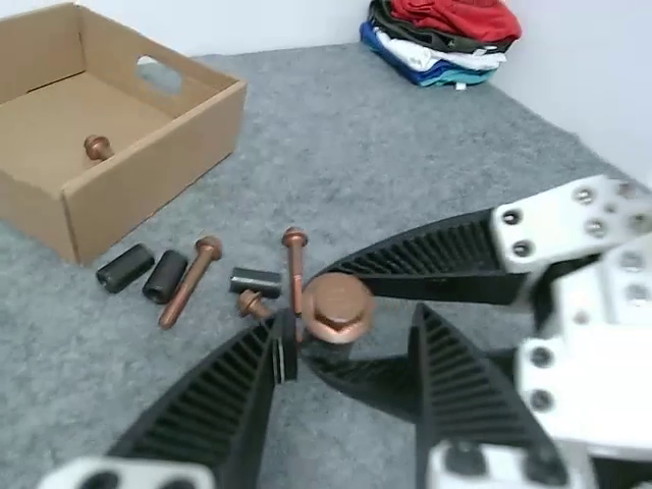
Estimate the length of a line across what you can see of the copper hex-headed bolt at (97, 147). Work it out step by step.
Physical size ≈ 1.9 cm
Edge pixels: (86, 152), (109, 142)
Size in the image = √((109 - 86)² + (152 - 142)²) = 25 px
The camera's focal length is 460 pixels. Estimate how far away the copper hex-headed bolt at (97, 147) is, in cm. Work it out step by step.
Distance from the camera = focal length · physical size / size in the image = 460 · 1.9 / 25 = 35.0 cm
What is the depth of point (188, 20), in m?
0.524
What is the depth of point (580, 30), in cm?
60.1
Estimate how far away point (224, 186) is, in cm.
39.9
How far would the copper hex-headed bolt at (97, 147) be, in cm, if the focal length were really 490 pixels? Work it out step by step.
Distance from the camera = focal length · physical size / size in the image = 490 · 1.9 / 25 = 37.2 cm
